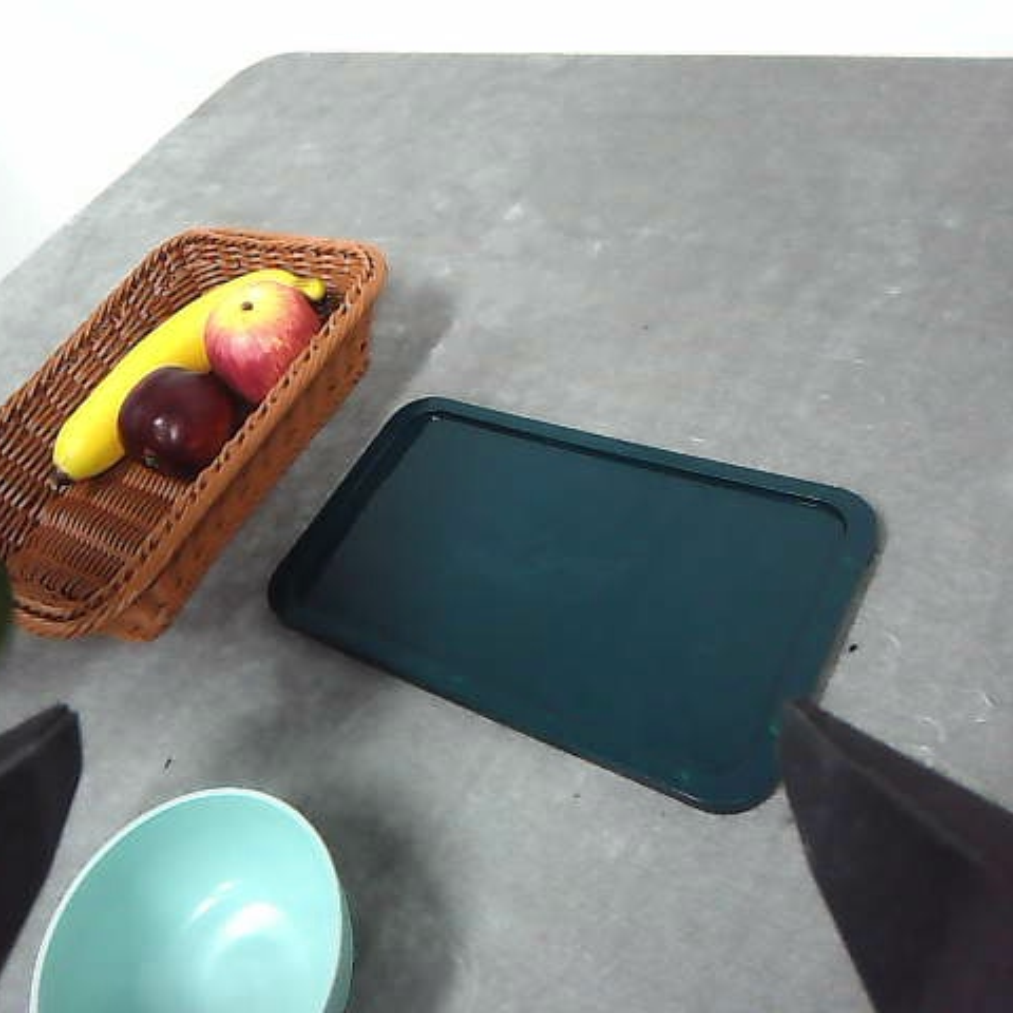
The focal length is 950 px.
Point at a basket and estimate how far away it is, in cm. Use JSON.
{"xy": [347, 319], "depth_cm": 53.6}
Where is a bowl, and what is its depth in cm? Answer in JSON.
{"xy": [188, 908], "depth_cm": 38.9}
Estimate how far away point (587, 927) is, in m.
0.36
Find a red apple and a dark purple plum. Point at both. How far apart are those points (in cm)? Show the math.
Red apple: pixel (260, 336), depth ≈ 53.6 cm
Dark purple plum: pixel (176, 416), depth ≈ 52.7 cm
Gap across the image ≈ 6.4 cm
Depth gap = 53.6 − 52.7 = 0.9 cm
Straight-line distance = √(gap across the image² + depth gap²) = √(6.4² + 0.9²) = 6.5 cm
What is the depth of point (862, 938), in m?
0.10
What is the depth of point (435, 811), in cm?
40.2
